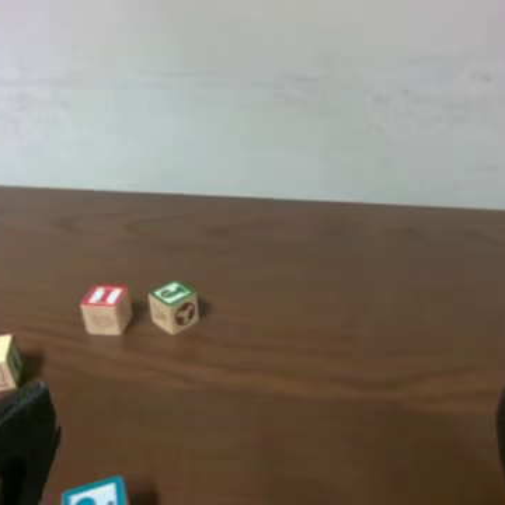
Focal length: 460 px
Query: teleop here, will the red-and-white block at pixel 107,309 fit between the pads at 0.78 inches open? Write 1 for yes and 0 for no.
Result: 0
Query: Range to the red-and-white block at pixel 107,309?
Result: Roughly 36.8 centimeters from the viewpoint.
